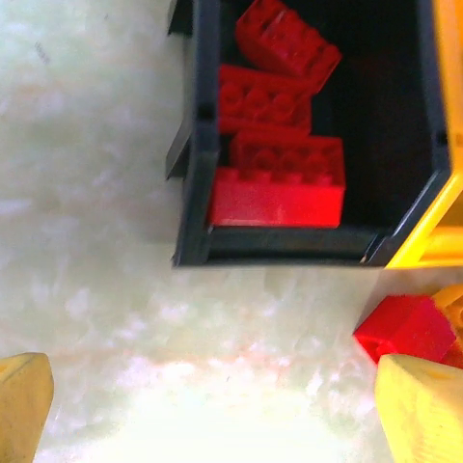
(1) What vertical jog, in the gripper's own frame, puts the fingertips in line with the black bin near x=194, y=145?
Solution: 1.2 in up
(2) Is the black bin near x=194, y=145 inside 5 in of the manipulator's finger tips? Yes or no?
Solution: Yes
